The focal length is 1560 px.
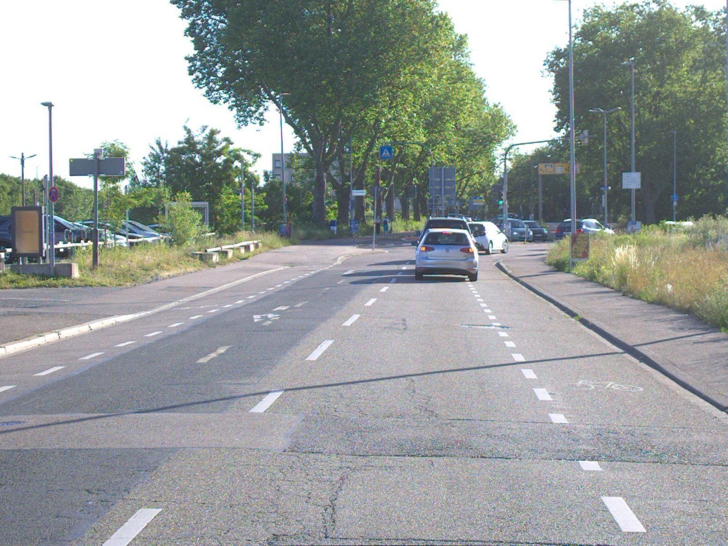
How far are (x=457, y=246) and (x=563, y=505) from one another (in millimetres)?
34294

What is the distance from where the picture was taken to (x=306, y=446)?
10376mm

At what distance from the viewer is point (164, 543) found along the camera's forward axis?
725cm

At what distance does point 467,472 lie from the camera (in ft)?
31.1

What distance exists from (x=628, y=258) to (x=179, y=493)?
105 feet

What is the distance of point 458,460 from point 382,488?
49.0 inches

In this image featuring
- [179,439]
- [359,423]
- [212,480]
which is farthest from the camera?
[359,423]

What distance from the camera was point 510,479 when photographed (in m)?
9.18

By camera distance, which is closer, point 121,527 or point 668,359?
point 121,527

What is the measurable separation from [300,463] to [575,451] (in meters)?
1.92

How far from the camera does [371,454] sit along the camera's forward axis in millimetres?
10102

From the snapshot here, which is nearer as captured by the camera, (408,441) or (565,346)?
(408,441)

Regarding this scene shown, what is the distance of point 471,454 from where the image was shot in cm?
1024

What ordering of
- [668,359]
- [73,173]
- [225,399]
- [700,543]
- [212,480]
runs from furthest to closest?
[73,173] → [668,359] → [225,399] → [212,480] → [700,543]

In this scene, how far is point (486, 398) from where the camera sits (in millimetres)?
13266

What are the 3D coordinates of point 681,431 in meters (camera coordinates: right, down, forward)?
(2.36, 1.17, 11.55)

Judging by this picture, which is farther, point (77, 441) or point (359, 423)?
point (359, 423)

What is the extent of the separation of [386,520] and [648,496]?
1.72 meters

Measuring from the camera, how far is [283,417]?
11874 millimetres

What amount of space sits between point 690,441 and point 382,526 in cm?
380

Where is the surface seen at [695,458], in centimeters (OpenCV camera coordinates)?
(218, 121, 1024)

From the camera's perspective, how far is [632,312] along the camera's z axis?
24695 mm

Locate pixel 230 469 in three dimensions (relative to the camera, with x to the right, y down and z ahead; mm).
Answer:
(-806, 1176, 9414)
